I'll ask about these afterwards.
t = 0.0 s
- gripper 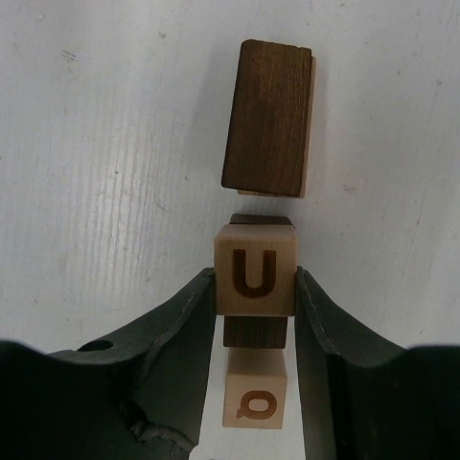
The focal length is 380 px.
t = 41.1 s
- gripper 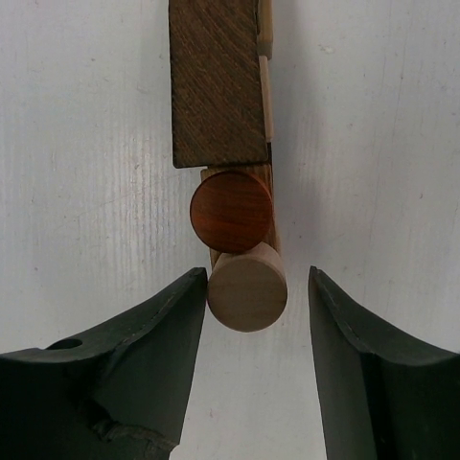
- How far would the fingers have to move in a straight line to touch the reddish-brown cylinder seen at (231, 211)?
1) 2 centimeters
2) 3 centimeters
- 2)
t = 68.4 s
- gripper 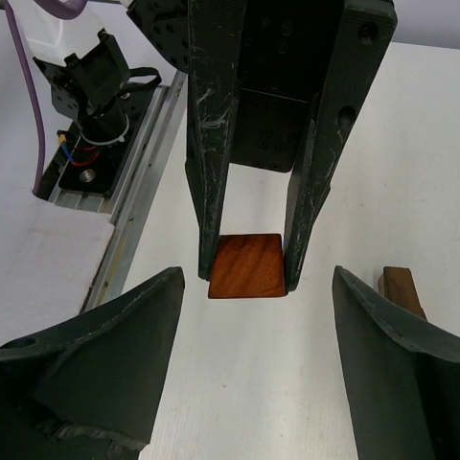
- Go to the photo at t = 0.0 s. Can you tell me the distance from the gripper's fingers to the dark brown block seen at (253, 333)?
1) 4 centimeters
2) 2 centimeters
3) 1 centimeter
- 1)
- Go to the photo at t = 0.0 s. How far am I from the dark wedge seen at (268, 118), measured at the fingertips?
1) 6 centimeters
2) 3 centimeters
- 1)
